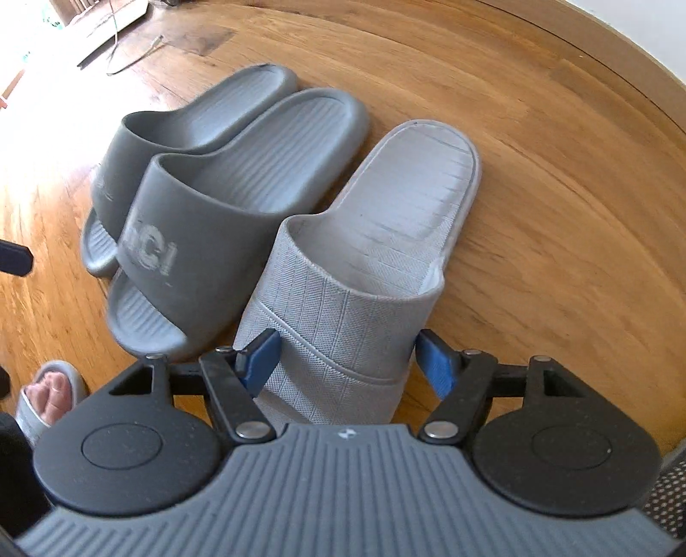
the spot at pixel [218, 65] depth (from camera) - 30.5 cm
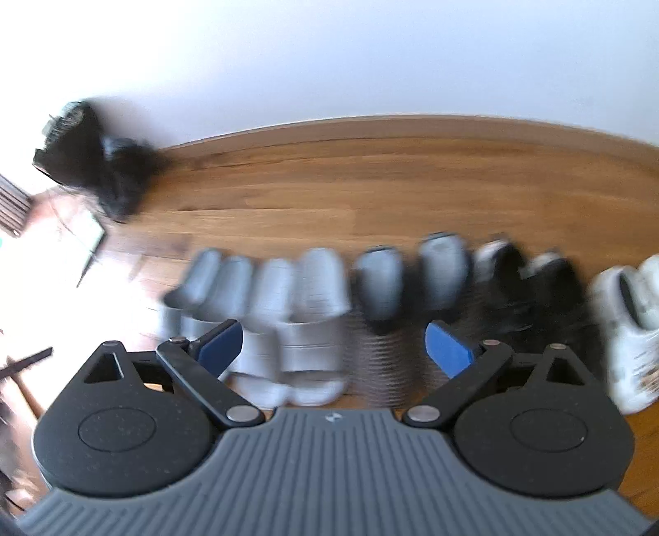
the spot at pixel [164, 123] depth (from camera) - 61.3 cm
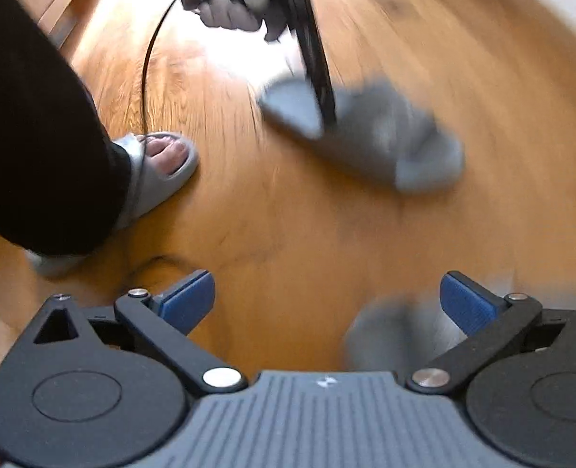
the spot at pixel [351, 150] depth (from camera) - 36.0 cm
